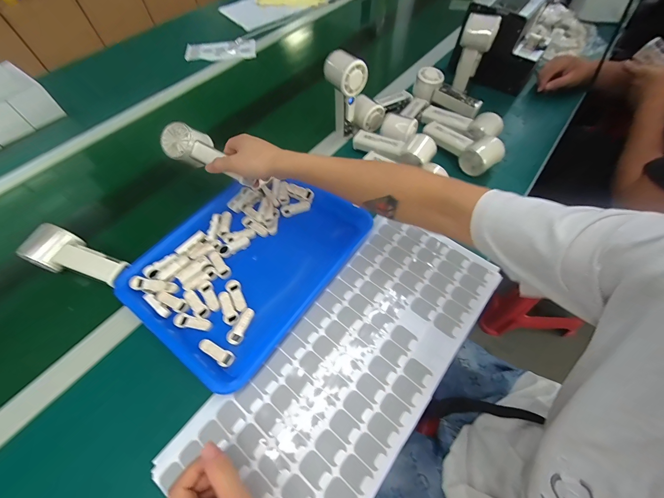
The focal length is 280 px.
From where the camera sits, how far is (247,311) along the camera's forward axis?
1.329 feet

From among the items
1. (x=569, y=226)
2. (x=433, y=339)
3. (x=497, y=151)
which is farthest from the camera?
(x=497, y=151)

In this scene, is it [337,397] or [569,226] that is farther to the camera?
[337,397]

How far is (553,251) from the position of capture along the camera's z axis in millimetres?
247

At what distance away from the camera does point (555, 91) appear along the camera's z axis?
675 mm

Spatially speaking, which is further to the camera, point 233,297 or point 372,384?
point 233,297

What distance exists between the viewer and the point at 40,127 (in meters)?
0.66

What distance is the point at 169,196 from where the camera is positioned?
972mm

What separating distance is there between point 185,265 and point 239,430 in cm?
24.3

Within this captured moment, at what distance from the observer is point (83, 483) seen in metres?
0.43

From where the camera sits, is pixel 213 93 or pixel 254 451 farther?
pixel 213 93

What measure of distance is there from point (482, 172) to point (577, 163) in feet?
1.41

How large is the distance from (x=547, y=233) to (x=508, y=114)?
541 mm

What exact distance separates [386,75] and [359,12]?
0.48 metres

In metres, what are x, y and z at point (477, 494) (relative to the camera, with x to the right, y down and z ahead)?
(0.207, 0.350, 0.403)

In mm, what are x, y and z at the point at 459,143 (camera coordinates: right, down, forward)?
(244, -202, 544)

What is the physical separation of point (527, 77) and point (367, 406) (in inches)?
31.15

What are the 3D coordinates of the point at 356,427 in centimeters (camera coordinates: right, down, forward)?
(2.9, 21.1, 33.5)

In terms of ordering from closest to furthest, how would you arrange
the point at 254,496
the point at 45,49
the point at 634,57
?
the point at 254,496 → the point at 634,57 → the point at 45,49

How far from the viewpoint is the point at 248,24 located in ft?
2.92

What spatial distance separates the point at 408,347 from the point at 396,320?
0.126 ft

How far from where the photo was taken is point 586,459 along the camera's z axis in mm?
237

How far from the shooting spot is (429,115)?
1.991ft
